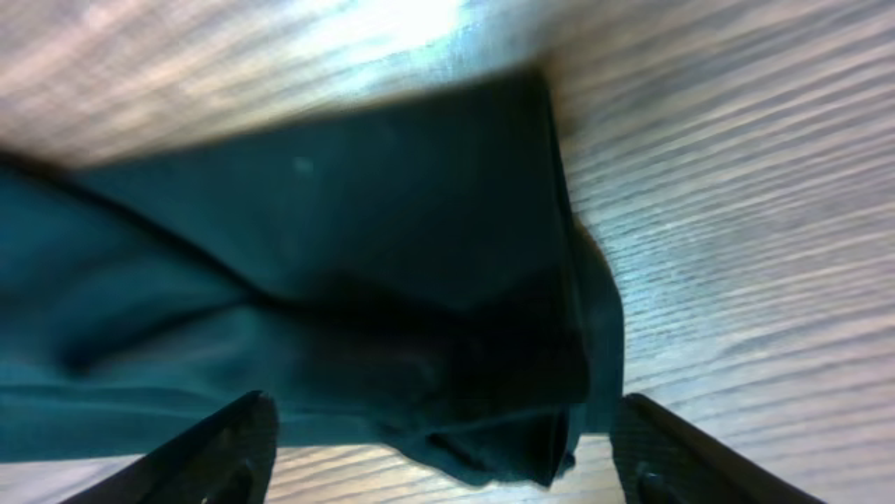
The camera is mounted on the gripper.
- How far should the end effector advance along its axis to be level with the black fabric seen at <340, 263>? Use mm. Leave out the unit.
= 64
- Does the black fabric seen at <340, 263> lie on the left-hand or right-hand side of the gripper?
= left
